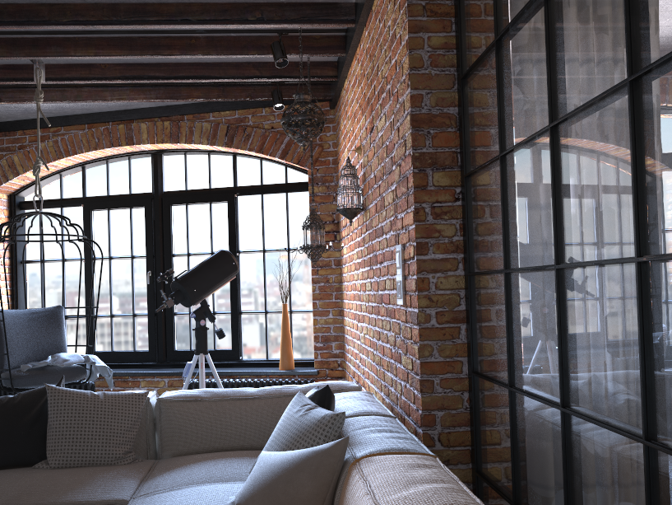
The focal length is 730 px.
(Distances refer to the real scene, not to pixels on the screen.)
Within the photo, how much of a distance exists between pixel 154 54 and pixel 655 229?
3.66 m

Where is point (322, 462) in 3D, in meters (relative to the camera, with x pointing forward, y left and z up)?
(2.27, 0.04, -0.66)

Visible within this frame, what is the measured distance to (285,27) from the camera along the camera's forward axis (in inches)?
174

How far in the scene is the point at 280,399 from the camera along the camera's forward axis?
11.7 ft

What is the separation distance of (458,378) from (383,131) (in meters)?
1.30

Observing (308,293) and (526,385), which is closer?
(526,385)

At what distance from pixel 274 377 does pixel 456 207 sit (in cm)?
336

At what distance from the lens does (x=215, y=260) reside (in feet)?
17.0

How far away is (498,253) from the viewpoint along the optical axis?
2465 mm

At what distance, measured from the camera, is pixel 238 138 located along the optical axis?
5.96 metres

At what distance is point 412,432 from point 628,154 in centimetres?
172

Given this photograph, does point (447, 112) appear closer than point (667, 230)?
No

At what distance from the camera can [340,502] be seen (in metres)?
2.13

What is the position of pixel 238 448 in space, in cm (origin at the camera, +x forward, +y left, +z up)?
(349, 47, -95)

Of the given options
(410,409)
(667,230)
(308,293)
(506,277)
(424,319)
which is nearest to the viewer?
(667,230)

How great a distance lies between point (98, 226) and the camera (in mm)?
42921

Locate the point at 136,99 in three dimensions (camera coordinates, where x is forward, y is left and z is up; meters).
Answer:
(5.46, 1.49, 1.14)

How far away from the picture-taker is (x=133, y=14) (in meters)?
3.95

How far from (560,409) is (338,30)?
3.14 m

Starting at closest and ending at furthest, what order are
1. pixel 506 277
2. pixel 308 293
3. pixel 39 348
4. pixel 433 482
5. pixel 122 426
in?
1. pixel 433 482
2. pixel 506 277
3. pixel 122 426
4. pixel 39 348
5. pixel 308 293

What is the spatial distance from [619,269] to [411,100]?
56.2 inches

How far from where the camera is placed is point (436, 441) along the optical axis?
2799 millimetres

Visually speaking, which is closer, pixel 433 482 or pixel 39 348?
pixel 433 482
